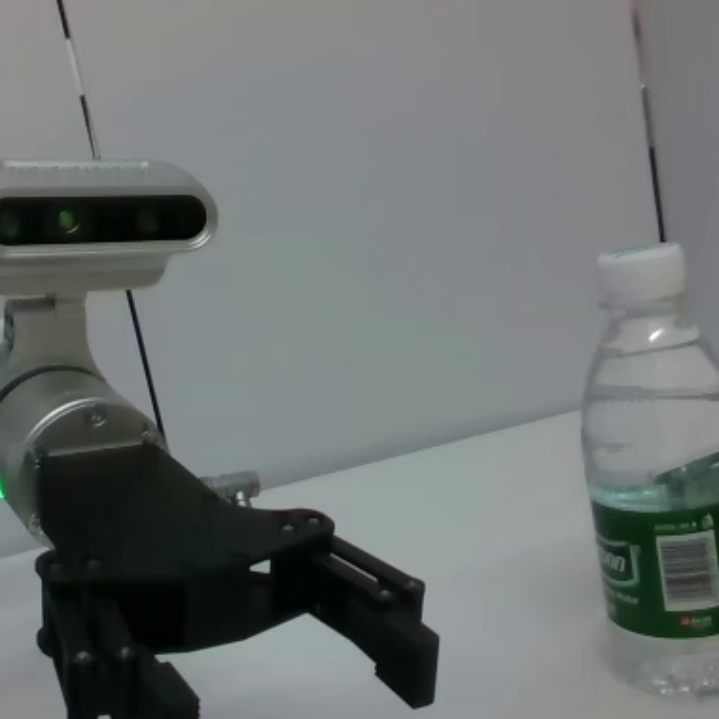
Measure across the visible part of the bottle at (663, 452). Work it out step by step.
Real span ≈ 17.9 cm
Edges: (636, 250), (697, 696)
Span in the image = √((697 − 636)² + (696 − 250)²) = 450 px
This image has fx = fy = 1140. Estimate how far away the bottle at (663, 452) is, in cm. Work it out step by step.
Distance = focal length × real span / span in the image = 1140 × 17.9 / 450 = 45.3 cm
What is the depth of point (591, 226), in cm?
86.8
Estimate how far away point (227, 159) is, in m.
0.811
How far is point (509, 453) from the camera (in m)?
0.826
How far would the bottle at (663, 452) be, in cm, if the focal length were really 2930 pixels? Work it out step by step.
Distance = focal length × real span / span in the image = 2930 × 17.9 / 450 = 116.5 cm
